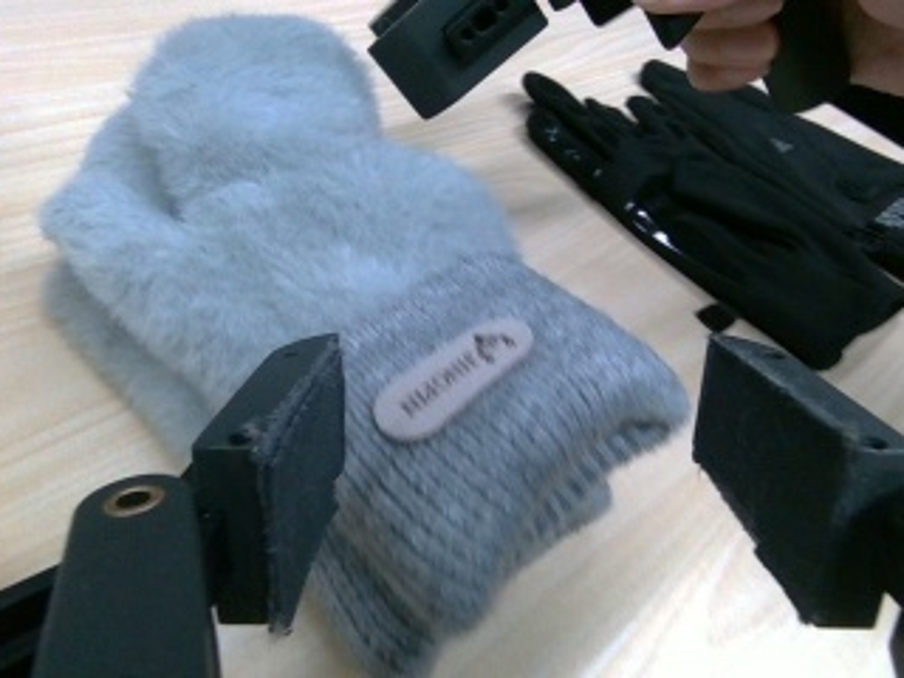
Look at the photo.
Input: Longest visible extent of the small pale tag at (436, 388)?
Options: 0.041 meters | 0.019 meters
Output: 0.041 meters
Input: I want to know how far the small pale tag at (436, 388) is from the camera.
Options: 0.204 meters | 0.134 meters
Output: 0.134 meters
